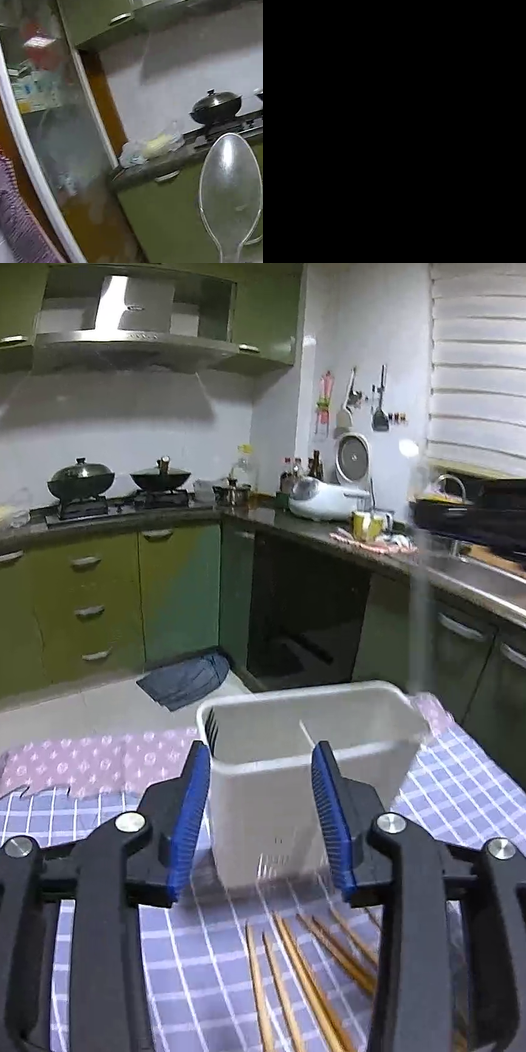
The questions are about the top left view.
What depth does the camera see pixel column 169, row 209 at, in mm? around 1596 mm
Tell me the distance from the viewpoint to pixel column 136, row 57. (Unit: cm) around 208.0 cm
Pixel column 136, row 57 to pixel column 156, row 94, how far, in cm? around 30.5 cm
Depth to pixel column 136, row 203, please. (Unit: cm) around 163.9 cm
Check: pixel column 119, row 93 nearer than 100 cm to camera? nope
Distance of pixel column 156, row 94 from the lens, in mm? around 2065 mm
